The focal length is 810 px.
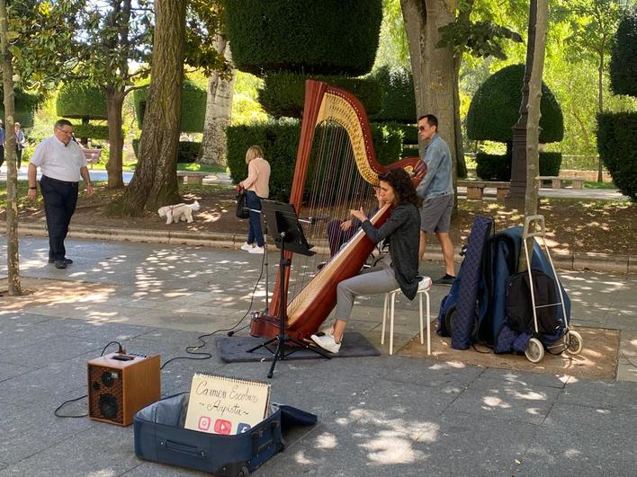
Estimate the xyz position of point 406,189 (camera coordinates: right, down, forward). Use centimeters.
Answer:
(72, -41, 666)

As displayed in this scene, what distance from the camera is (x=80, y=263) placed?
11.5 meters

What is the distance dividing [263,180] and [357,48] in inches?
180

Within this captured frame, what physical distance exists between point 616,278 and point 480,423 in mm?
5935

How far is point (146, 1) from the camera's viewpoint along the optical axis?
1836 centimetres

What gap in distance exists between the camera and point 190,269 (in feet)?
36.1

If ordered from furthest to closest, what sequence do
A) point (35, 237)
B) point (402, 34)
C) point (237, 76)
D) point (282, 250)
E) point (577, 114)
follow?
point (237, 76) > point (577, 114) > point (402, 34) > point (35, 237) > point (282, 250)

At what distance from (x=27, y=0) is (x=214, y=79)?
34.9 ft

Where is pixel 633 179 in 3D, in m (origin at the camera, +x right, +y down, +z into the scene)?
(5.10, -0.96, 13.07)

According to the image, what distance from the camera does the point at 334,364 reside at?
6.34 metres

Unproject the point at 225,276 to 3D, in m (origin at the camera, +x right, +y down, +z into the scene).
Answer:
(-1.21, 0.49, 10.51)

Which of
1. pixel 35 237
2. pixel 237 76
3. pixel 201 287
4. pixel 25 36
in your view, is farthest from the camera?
pixel 237 76

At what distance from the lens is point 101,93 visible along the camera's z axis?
34.6 m

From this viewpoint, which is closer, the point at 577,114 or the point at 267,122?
the point at 267,122

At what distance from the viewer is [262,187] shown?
40.6ft

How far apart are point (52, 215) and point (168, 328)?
4.26 m

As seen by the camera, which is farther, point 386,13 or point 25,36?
point 386,13

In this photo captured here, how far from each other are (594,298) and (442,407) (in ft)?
13.9

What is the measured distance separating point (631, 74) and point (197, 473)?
36.2 feet

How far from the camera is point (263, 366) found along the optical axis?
20.7ft

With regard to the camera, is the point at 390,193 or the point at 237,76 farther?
the point at 237,76

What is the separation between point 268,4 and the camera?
1512 centimetres

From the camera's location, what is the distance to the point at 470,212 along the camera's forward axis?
14344mm
